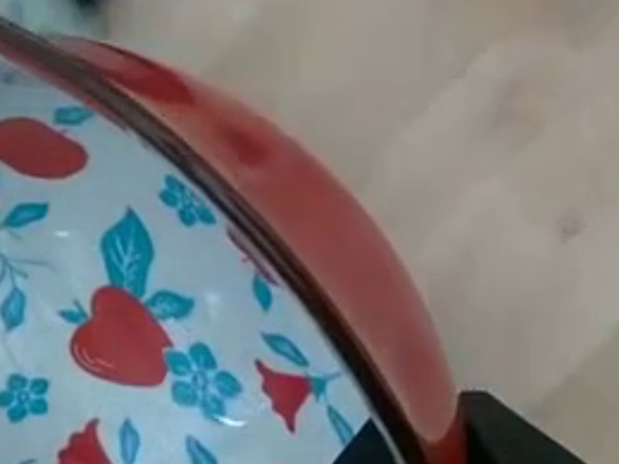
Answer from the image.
i need the depth for pixel (598, 212)
In inches, please. Return JSON.
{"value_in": 13.8}
need distance pixel (272, 105) to pixel (598, 212)
In inches, please. Return JSON.
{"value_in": 6.5}
What's the depth of pixel (27, 436) in this frame in inches? Return JSON.
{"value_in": 6.2}
I want to know how far pixel (272, 105) is from the camera. In inches, please. Return JSON.
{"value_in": 15.4}
distance camera pixel (601, 286)
In inches, please. Return JSON.
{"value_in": 13.6}
What depth does the camera see pixel (434, 186) at in inches? Return JSON.
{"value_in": 14.5}
